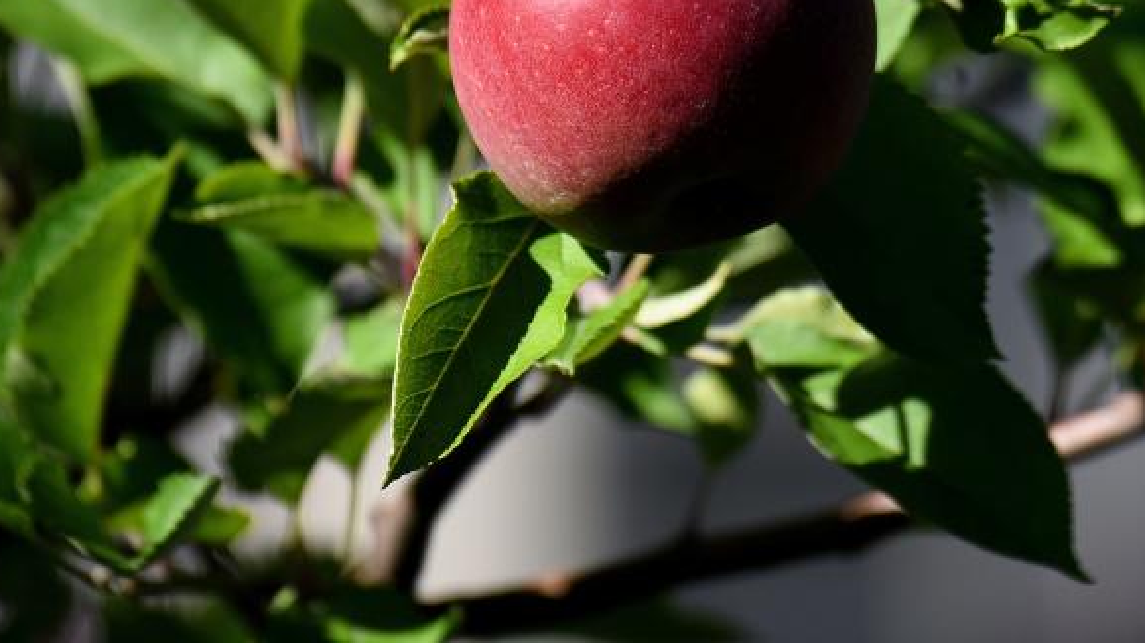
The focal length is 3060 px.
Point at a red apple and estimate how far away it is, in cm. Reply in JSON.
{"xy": [665, 44], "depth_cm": 47.3}
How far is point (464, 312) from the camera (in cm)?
48.9
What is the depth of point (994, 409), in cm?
55.0
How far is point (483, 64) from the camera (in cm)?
48.7
